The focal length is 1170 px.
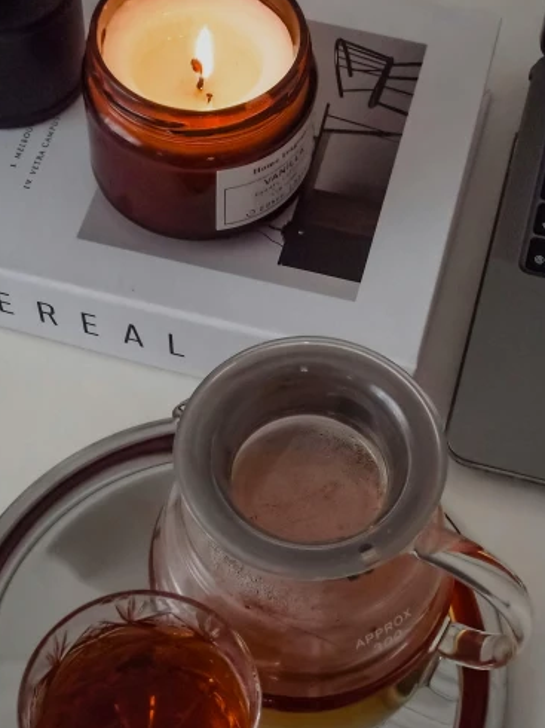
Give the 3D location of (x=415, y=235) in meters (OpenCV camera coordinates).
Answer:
(0.06, -0.05, 0.49)

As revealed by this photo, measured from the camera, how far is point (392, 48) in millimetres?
541

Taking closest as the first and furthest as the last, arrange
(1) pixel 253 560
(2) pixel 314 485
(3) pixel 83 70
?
(1) pixel 253 560
(2) pixel 314 485
(3) pixel 83 70

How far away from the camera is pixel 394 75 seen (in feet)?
1.76

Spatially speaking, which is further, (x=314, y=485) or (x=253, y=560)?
(x=314, y=485)

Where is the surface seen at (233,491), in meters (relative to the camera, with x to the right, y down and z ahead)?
(-0.01, 0.04, 0.35)

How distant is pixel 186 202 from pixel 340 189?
76 mm

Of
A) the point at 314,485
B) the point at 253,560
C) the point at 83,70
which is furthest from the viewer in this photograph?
the point at 83,70

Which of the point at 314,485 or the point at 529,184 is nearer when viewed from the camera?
the point at 314,485

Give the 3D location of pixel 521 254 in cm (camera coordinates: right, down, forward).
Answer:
(11, -5, 51)

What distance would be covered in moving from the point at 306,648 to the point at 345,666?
0.01 meters

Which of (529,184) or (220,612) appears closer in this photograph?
(220,612)

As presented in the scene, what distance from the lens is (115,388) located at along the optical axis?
1.64ft

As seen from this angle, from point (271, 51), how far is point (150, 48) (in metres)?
0.05

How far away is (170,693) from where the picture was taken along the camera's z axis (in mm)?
396

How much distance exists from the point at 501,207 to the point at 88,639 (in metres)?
0.27

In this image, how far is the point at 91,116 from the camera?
46cm

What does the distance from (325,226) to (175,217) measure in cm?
6

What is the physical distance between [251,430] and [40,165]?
0.20 meters

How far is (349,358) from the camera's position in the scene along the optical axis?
0.36 meters

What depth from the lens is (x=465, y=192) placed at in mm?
548

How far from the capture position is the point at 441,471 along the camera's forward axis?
333mm

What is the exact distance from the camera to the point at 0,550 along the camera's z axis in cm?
45
